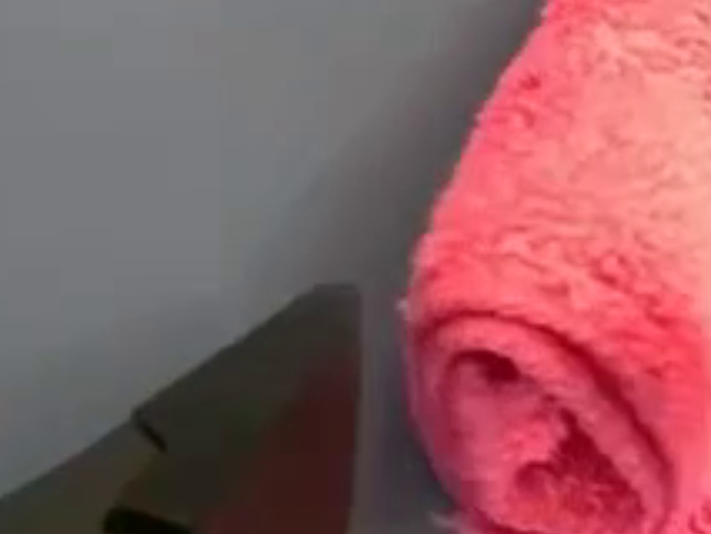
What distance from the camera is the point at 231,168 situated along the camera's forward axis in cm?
13.2

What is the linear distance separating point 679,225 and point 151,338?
0.199 ft

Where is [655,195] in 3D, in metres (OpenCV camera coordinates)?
(0.035, -0.008, 0.124)

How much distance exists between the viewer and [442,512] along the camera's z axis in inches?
5.25

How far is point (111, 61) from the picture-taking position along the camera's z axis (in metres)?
0.127

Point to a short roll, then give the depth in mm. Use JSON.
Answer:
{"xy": [585, 298], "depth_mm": 114}

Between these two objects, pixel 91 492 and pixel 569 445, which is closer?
pixel 91 492

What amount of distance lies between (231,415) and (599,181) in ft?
0.205

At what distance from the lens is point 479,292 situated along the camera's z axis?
0.112 meters

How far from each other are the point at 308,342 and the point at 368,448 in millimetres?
43

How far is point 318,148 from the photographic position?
0.140m

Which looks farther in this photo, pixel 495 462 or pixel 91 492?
pixel 495 462

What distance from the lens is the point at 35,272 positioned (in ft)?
0.376

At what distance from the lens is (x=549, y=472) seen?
126mm

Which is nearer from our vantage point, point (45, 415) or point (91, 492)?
point (91, 492)

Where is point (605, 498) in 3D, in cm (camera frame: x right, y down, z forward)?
(2.9, 2.6, 12.4)

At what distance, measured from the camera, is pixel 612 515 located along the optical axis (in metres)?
0.125
